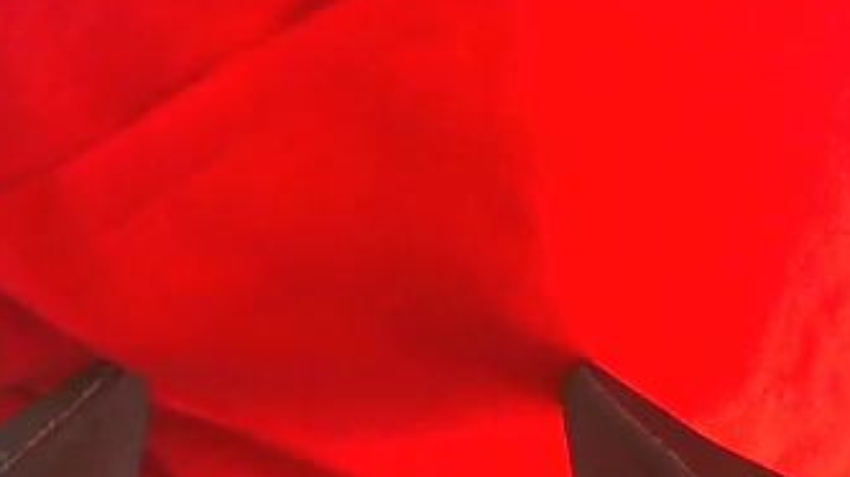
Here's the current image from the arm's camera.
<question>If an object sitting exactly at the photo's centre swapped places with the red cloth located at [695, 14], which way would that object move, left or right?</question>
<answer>Right</answer>
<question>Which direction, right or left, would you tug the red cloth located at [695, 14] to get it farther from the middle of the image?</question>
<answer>Right</answer>
